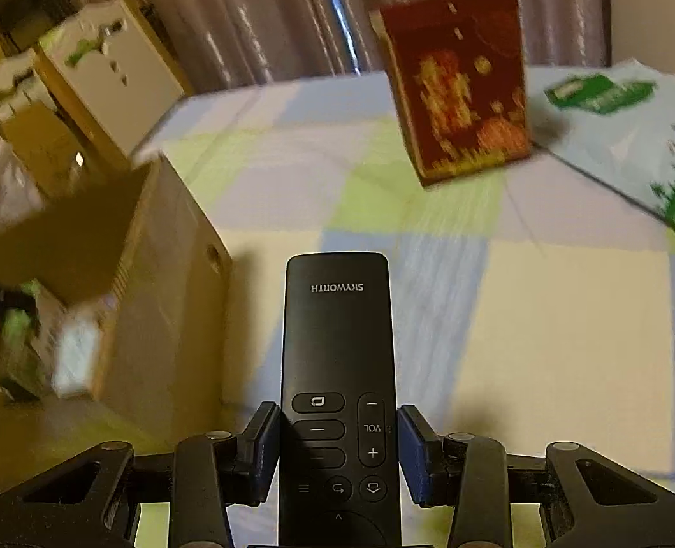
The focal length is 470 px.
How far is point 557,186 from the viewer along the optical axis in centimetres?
37.7

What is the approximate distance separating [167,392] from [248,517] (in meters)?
0.095

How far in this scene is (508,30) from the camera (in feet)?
1.026

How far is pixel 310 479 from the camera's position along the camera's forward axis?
4.94 inches

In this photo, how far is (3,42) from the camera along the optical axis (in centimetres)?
126.3

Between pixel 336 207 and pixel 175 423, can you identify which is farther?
pixel 336 207

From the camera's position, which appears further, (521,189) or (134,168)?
(521,189)

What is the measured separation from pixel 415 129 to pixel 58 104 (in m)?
1.036

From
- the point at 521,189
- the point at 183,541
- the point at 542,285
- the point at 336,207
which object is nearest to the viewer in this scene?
the point at 183,541

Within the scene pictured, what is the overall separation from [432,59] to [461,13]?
0.143ft

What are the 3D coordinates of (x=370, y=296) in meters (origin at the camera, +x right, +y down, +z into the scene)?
(0.011, 0.007, 0.156)

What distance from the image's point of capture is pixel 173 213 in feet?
1.121

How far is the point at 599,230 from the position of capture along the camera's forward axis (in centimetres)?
33.6

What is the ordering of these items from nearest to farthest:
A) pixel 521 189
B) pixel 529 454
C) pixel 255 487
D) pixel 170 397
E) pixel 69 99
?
1. pixel 255 487
2. pixel 529 454
3. pixel 170 397
4. pixel 521 189
5. pixel 69 99

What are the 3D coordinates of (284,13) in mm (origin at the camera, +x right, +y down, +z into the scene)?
(-177, -877, 1425)

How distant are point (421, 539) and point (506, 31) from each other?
0.352 metres

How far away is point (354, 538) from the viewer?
11.7 centimetres

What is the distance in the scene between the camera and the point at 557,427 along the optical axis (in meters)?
0.256

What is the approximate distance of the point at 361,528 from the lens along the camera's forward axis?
0.118 m

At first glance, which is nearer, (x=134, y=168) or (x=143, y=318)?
(x=143, y=318)

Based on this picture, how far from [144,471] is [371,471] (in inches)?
2.59

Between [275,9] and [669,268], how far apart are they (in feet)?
4.920

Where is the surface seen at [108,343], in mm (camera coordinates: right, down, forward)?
(-122, 36, 231)
